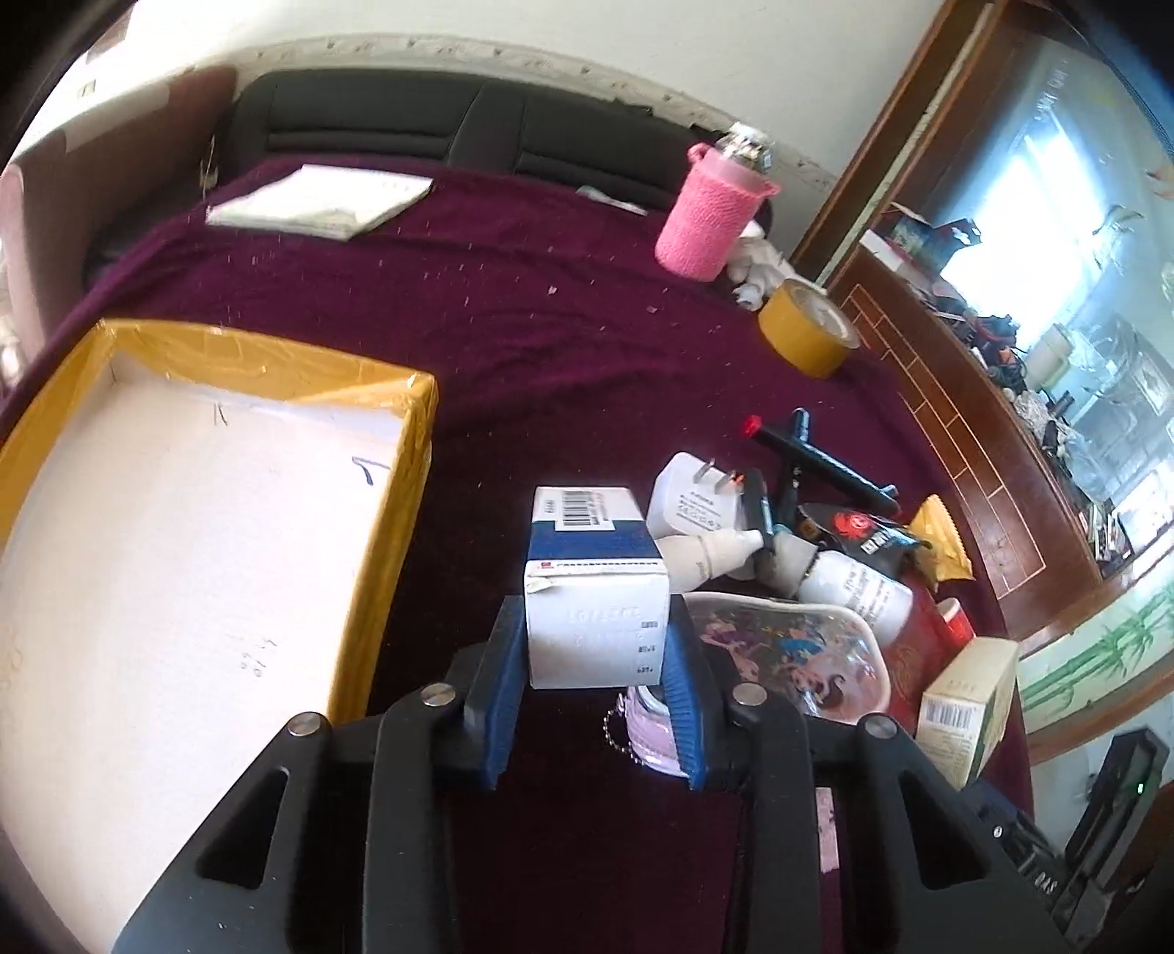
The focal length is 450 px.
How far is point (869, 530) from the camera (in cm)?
21.8
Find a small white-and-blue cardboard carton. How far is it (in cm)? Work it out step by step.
Position in the image: (596, 588)
Opposite edges: (523, 587), (669, 587)
Size in pixels = 669 - 523 = 146 px
Physical size ~ 3.5 cm
Distance = focal length * physical size / size in pixels = 450 * 3.5 / 146 = 10.8 cm
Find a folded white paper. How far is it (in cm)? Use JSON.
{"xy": [323, 199], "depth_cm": 30.6}
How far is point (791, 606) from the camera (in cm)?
16.5
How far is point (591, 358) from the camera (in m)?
0.283
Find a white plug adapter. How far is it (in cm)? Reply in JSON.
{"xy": [687, 500], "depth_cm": 20.8}
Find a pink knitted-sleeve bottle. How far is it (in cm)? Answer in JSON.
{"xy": [709, 213], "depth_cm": 37.0}
